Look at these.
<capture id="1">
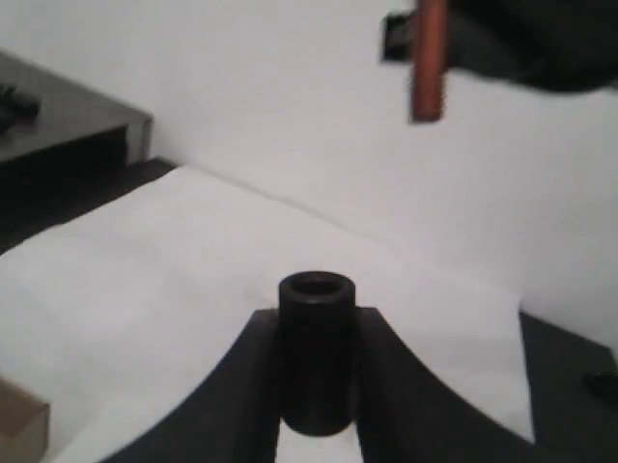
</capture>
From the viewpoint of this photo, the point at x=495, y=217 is 67.6 centimeters away.
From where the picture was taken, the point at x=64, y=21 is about 82.1 centimeters away.
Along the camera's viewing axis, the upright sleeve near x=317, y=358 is 10.3 centimeters out.
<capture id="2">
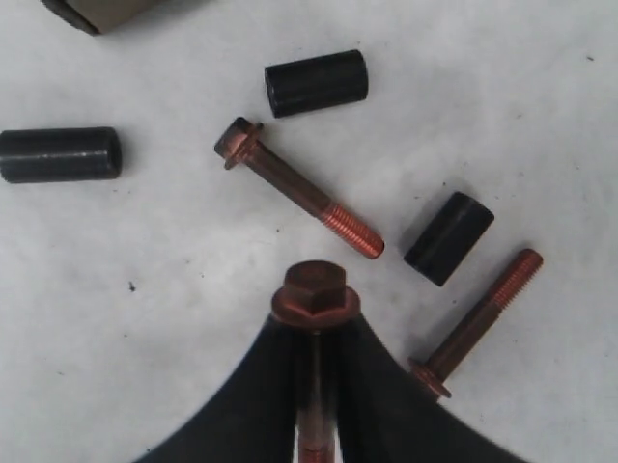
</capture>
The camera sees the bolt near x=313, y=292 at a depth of 9.5 centimeters.
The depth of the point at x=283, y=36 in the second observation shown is 17.6 centimeters.
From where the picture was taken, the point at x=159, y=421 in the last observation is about 19.0 centimeters away.
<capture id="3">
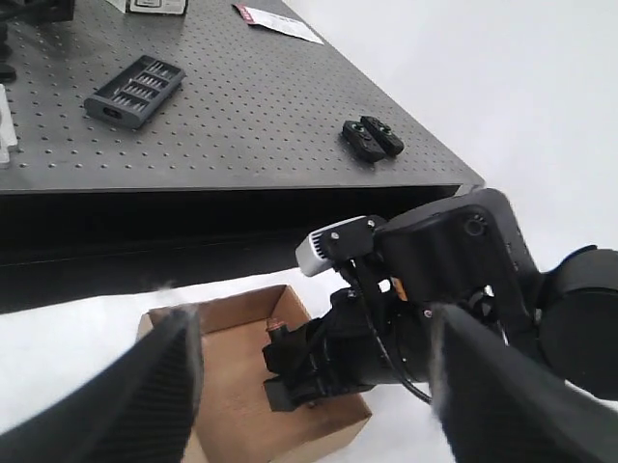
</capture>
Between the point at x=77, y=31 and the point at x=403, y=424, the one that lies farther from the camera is the point at x=77, y=31.
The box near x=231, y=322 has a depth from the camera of 47.7 centimeters.
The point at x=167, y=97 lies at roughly 68.7 centimeters from the camera.
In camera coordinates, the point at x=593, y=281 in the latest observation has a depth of 25.7 centimeters.
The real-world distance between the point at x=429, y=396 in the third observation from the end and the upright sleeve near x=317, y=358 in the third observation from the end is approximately 3.2 centimeters.
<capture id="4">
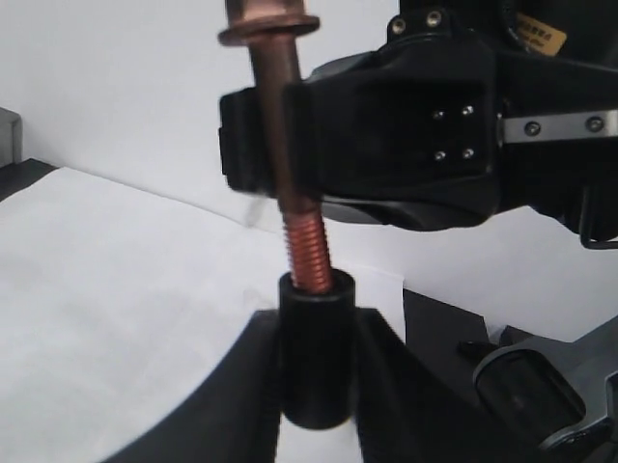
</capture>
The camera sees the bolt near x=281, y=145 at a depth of 10.0 centimeters.
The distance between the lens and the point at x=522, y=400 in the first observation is 53.5 centimeters.
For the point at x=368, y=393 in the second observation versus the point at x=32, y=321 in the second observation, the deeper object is the point at x=32, y=321 in the second observation.
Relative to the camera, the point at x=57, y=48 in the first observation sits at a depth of 85.0 centimeters.
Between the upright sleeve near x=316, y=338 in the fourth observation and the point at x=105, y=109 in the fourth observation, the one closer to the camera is the upright sleeve near x=316, y=338 in the fourth observation.
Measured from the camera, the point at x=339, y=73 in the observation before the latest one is 110.1 centimeters away.
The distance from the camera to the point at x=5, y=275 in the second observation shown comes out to 17.4 centimeters.
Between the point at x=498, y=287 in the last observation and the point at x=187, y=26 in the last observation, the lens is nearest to the point at x=187, y=26 in the last observation.
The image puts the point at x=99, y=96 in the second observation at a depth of 17.0 centimeters.
